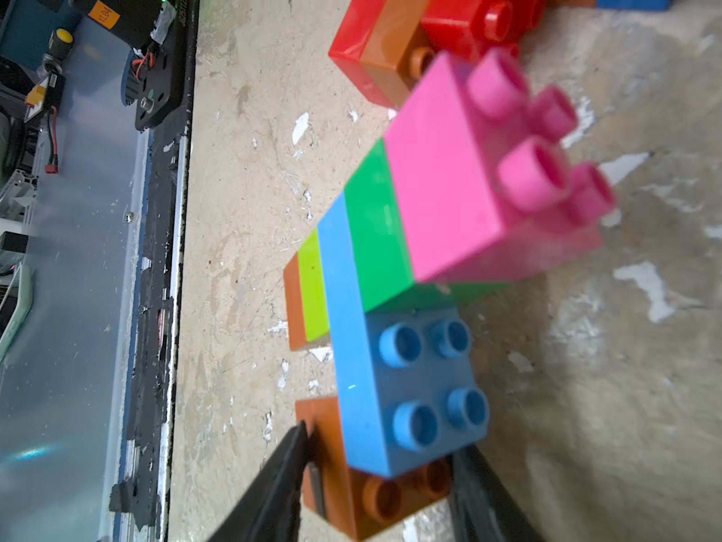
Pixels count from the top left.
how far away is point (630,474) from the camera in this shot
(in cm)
Around 7.8cm.
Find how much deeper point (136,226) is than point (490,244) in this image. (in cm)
It's 25.0cm deeper.
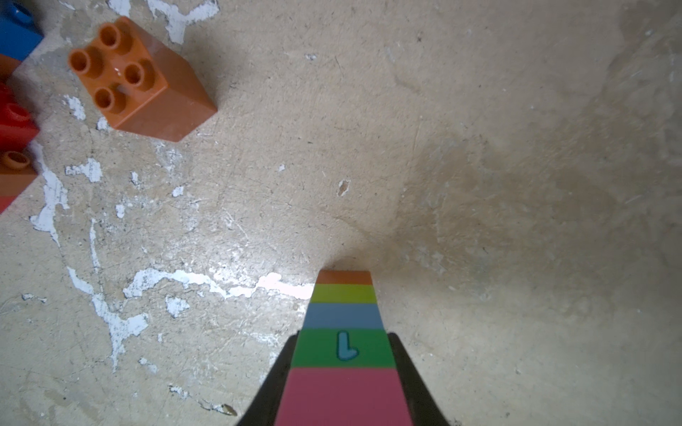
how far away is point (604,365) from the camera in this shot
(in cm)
Around 14.9cm.
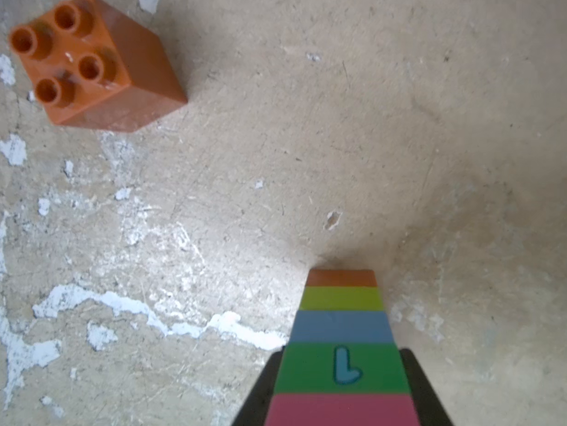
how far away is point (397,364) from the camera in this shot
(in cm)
Around 8.1cm.
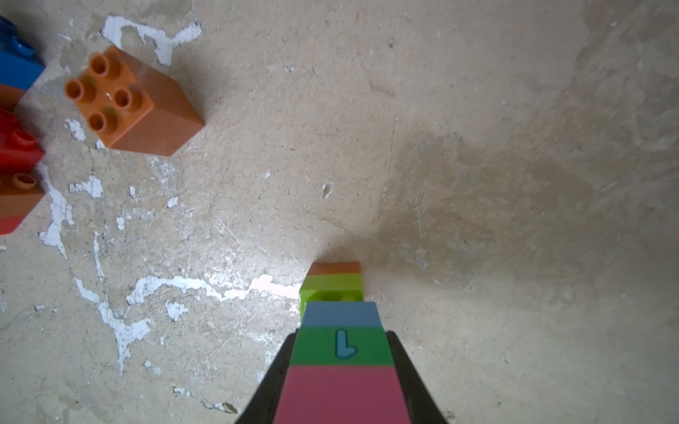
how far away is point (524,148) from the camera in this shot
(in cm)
Around 13.9cm.
